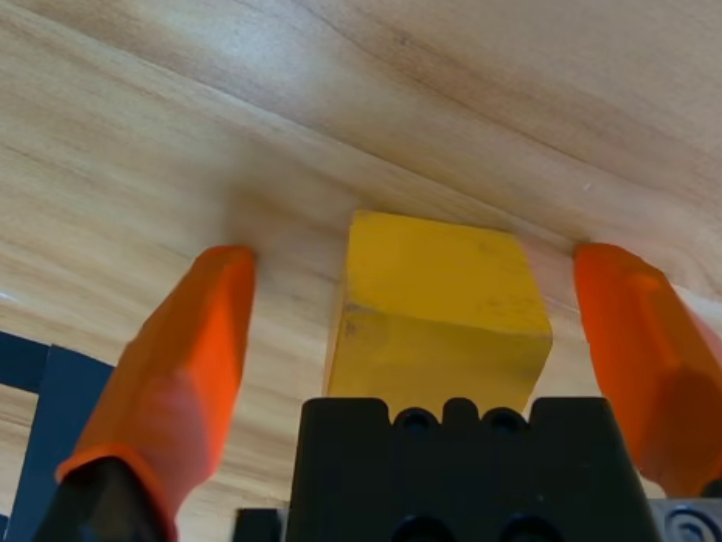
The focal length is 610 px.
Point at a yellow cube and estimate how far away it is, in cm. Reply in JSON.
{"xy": [441, 311], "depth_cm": 11.4}
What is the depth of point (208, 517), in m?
0.20
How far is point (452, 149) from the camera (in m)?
0.13
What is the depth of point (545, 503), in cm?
6.9
